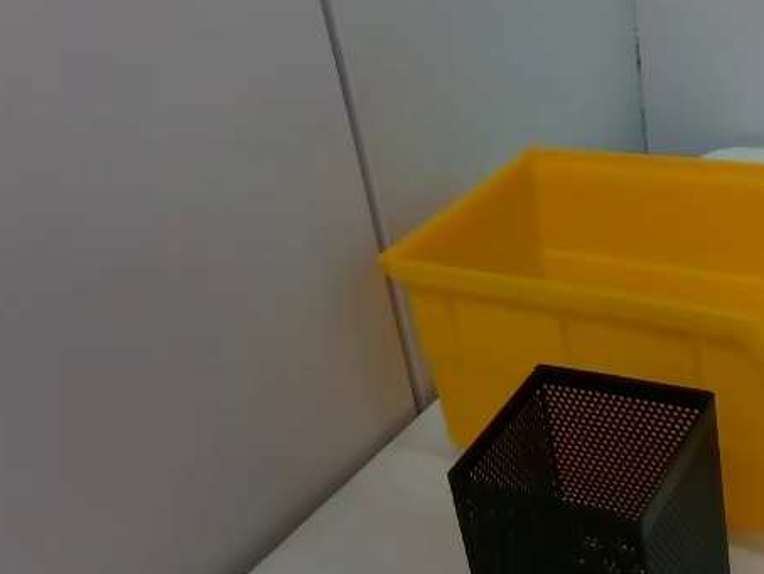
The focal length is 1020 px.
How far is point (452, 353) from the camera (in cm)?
49.7
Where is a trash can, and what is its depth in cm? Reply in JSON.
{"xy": [660, 328], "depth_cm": 41.3}
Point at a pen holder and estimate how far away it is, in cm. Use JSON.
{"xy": [602, 549], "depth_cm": 32.6}
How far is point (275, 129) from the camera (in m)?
0.465
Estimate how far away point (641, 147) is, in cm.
89.1
